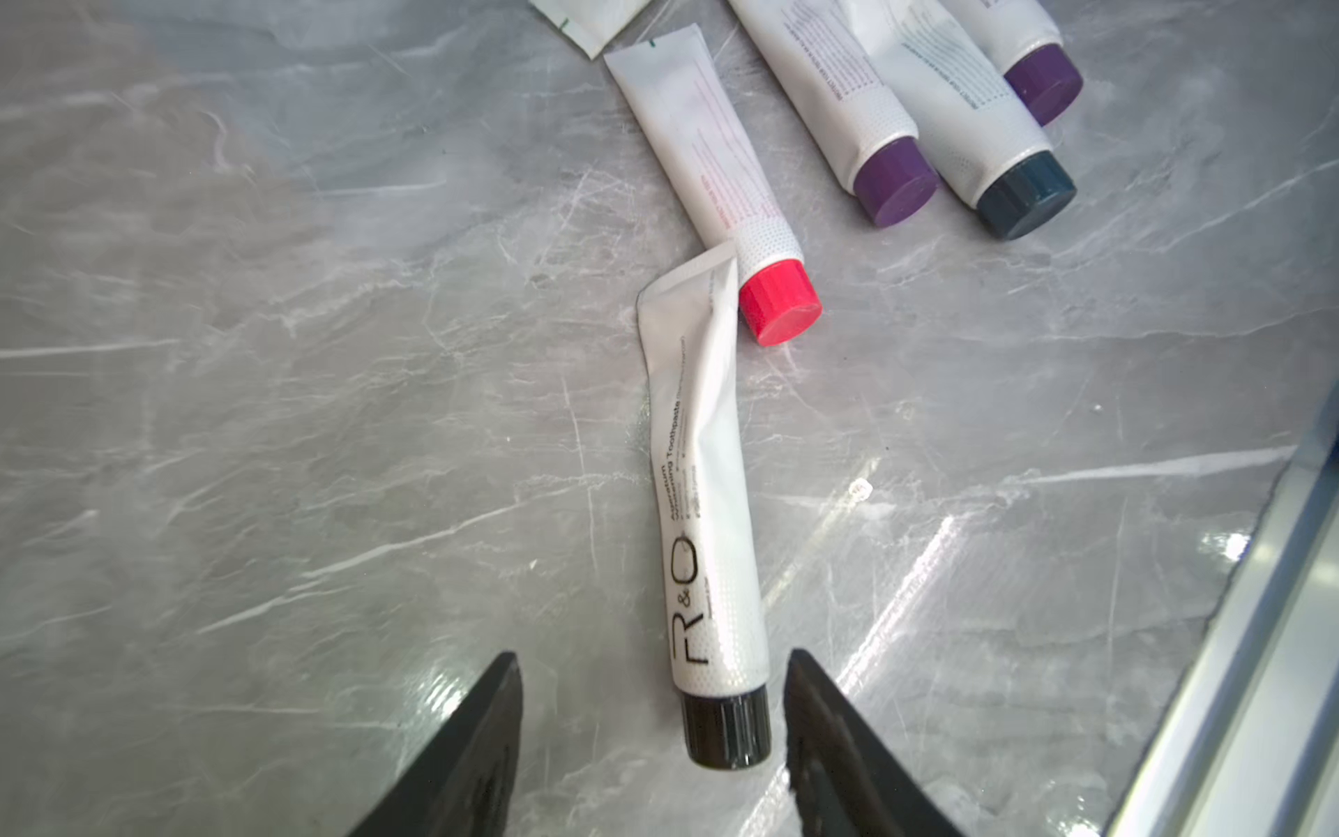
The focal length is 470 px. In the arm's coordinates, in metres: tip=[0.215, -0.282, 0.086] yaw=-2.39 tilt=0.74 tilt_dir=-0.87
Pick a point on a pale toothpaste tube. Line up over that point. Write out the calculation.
Pale toothpaste tube: at (662, 71)
Spot straight below the gripper: (646, 619)
Gap right in the picture ≈ 0.007 m
Gap up in the picture ≈ 0.232 m
Picture right, in the arm's axes = (cos(yaw), sin(yaw)) = (cos(-2.39), sin(-2.39)) = (-0.731, -0.683)
Picture up, in the arm's axes = (-sin(yaw), cos(yaw)) = (0.683, -0.731)
Move = gap right × picture right + gap up × picture up = 0.007 × (-0.731, -0.683) + 0.232 × (0.683, -0.731) = (0.153, -0.174) m
Target = tip + move = (0.215, -0.282) + (0.153, -0.174) = (0.368, -0.456) m
Length of the move = √(0.153² + (-0.174)²) = 0.232 m
Lined up before moving (within 0.02 m)? 0.232 ≥ 0.02, so no
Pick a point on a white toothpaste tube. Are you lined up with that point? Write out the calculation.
White toothpaste tube: at (853, 114)
Spot straight below the gripper: (646, 619)
Gap right in the picture ≈ 0.087 m
Gap up in the picture ≈ 0.190 m
Picture right, in the arm's axes = (cos(yaw), sin(yaw)) = (cos(-2.39), sin(-2.39)) = (-0.731, -0.683)
Picture up, in the arm's axes = (-sin(yaw), cos(yaw)) = (0.683, -0.731)
Move = gap right × picture right + gap up × picture up = 0.087 × (-0.731, -0.683) + 0.190 × (0.683, -0.731) = (0.066, -0.198) m
Target = tip + move = (0.215, -0.282) + (0.066, -0.198) = (0.281, -0.480) m
Length of the move = √(0.066² + (-0.198)²) = 0.209 m
Lined up (within 0.02 m)? 0.209 ≥ 0.02, so no
